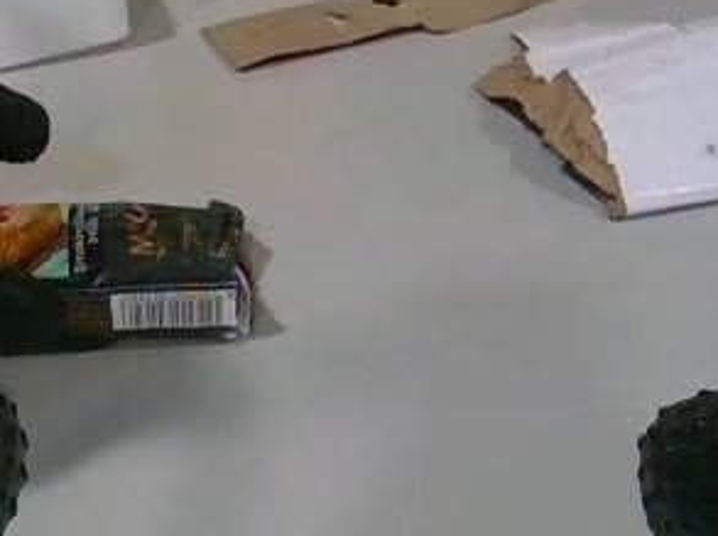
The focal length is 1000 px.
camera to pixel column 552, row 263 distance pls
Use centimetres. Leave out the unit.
29.1
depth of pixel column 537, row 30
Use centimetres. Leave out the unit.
41.0
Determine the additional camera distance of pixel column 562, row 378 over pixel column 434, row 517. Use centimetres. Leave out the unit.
3.4
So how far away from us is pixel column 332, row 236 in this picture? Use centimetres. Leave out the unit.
30.4
